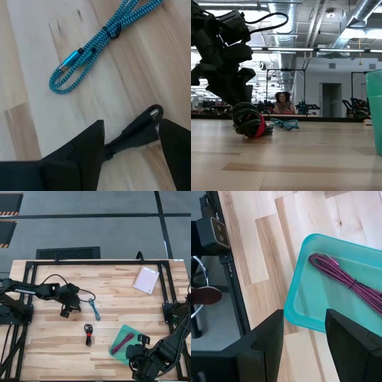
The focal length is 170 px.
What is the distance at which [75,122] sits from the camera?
0.169m

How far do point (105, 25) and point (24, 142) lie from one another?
0.466 ft

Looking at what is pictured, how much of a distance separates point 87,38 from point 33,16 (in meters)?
0.077

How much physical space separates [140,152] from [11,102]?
0.473 ft

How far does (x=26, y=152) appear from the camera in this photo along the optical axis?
177 millimetres

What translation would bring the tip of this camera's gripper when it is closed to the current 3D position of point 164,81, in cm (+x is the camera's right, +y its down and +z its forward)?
(4.1, -3.3, 4.4)

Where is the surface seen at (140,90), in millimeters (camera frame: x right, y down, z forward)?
(42, -4, 157)

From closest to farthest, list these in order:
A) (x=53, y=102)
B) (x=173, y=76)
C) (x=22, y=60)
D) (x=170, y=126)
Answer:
(x=170, y=126), (x=173, y=76), (x=53, y=102), (x=22, y=60)

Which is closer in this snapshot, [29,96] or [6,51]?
[29,96]

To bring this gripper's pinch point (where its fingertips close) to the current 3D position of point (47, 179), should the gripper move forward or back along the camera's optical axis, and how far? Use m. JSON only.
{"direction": "back", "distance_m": 0.069}

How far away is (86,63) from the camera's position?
0.581 feet

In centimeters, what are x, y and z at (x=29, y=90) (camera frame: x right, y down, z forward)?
(-7.0, -0.6, 19.2)

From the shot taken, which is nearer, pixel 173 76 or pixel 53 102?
pixel 173 76

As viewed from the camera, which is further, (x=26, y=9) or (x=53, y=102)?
(x=26, y=9)

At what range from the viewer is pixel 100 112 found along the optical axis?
16.4cm

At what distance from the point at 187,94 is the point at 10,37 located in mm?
206

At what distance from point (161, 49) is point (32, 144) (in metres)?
0.158

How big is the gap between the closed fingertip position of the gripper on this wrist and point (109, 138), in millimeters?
54

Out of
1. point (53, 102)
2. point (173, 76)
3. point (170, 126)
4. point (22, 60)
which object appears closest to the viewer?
point (170, 126)

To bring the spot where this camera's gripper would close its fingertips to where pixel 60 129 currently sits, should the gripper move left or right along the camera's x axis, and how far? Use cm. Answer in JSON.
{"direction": "left", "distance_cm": 5.6}

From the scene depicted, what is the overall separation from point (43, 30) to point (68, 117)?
105 millimetres

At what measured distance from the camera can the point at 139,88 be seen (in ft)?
0.517

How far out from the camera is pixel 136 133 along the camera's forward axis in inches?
5.55

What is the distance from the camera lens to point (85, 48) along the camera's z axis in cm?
16.9

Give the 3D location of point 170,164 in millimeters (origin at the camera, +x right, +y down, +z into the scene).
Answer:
(39, 36, 84)

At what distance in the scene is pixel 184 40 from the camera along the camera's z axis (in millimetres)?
154

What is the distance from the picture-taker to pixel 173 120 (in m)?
0.143
